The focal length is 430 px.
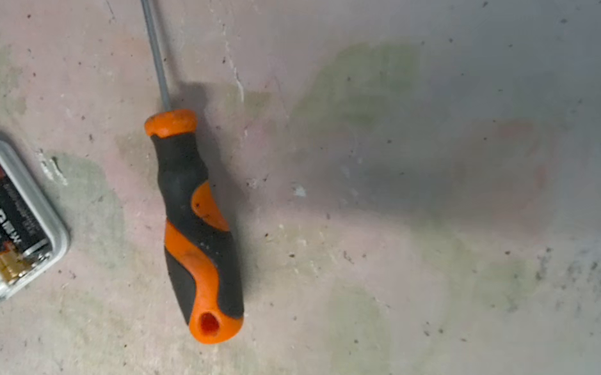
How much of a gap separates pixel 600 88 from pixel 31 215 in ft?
0.714

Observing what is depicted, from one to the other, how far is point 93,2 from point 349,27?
10.0cm

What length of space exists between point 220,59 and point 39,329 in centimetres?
13.1

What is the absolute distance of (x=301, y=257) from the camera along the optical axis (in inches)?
6.86

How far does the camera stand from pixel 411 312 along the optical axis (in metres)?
0.179

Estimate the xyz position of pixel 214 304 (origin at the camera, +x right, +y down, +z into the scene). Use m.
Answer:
(-0.031, 0.038, 0.148)

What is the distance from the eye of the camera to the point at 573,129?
17.5 cm

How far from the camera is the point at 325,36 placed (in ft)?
0.543

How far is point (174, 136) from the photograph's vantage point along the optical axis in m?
0.150

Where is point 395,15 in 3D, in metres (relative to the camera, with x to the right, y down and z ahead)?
(0.034, -0.060, 0.166)

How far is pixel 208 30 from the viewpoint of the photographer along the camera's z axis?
0.162 metres

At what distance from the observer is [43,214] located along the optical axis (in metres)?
0.159

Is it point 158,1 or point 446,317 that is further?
point 446,317

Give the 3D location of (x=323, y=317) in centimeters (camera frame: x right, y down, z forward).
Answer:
(0.8, 4.8, 17.8)

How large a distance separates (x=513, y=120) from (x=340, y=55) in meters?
0.067

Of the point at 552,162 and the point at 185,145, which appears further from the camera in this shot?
the point at 552,162

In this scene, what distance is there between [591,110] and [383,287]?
0.097 meters

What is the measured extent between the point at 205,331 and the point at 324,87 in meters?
0.095

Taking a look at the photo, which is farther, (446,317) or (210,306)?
(446,317)

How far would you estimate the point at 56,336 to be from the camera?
17.2 cm

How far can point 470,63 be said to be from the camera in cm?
17.0
